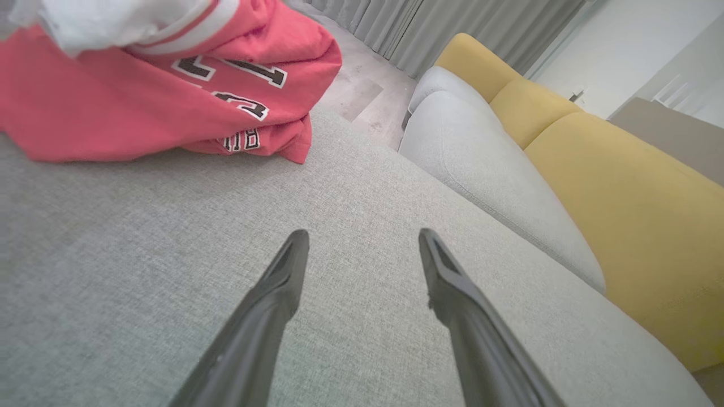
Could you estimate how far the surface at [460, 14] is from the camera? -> 2.919 m
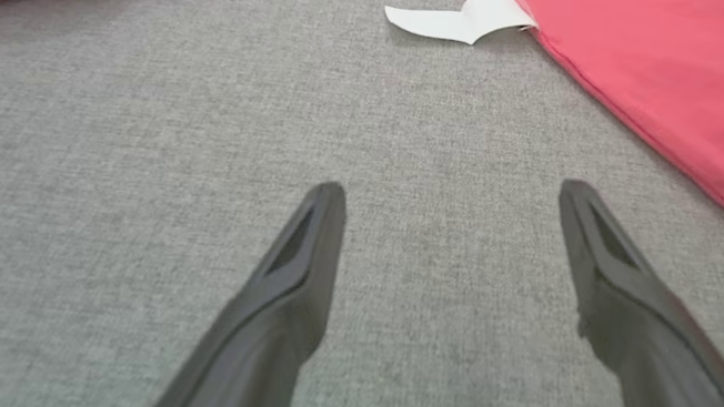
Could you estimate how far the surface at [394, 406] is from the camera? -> 0.129 m
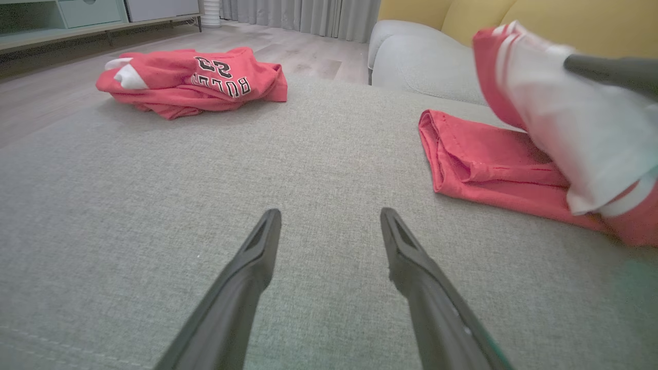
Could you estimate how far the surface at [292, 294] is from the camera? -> 0.142 m
